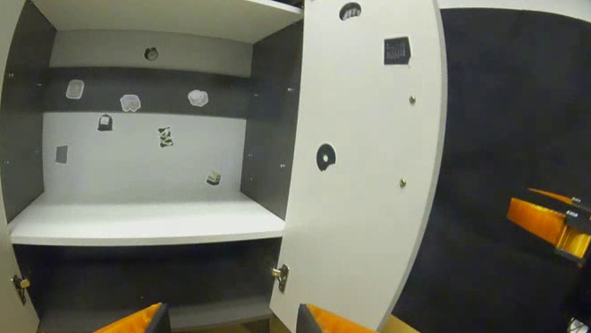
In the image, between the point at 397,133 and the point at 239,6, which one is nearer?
the point at 397,133

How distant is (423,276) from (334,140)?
88.5 cm

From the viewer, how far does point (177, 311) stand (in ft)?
1.40

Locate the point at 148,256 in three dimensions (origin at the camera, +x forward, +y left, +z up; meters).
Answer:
(0.596, 0.351, -0.249)

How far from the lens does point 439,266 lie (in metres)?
0.96

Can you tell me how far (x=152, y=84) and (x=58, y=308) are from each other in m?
0.56

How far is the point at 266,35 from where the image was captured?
1.941 ft

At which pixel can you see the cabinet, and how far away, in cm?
(151, 217), 43.1 cm

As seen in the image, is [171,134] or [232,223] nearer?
[232,223]

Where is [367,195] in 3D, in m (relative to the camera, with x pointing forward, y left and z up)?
(0.329, -0.086, -0.037)

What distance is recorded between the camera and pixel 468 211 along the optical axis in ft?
3.12

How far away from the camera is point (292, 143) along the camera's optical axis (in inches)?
19.42

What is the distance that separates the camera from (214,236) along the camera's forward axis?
1.335 feet

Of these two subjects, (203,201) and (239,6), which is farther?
(203,201)

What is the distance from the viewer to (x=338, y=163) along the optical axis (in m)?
0.38

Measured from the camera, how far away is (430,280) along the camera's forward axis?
962 mm

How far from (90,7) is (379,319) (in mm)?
698

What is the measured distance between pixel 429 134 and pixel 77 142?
2.065 ft
